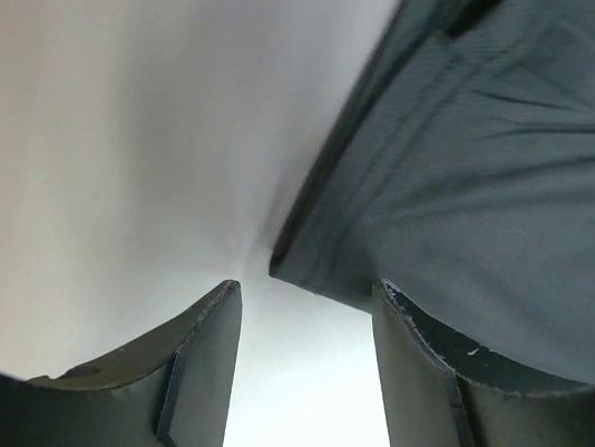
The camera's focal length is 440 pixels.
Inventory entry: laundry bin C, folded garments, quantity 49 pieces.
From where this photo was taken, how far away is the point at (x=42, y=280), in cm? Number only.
15.6
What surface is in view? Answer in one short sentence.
It is a plain, pale, smooth surface.
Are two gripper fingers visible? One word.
Yes
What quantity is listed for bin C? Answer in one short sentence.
The listed quantity is 49 pieces.
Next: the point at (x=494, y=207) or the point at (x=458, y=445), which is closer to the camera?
point at (x=458, y=445)
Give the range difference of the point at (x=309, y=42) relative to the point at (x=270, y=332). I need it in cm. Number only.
-4.1
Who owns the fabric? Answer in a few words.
Can't tell from the photo.
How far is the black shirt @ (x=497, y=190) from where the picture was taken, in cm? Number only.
14.9
